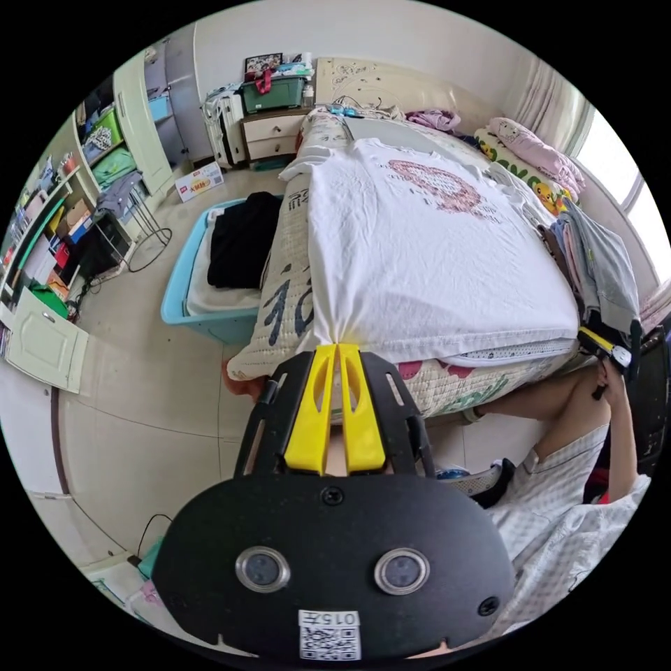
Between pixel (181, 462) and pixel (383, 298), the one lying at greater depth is pixel (181, 462).
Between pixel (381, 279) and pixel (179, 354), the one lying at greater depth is pixel (179, 354).
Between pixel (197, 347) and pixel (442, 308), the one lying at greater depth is pixel (197, 347).
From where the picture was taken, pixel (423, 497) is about 4.3 cm away.
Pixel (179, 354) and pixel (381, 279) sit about 78.2 cm from each other.
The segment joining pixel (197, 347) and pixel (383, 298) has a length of 72.0 cm.
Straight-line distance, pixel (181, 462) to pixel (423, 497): 80.0 cm.
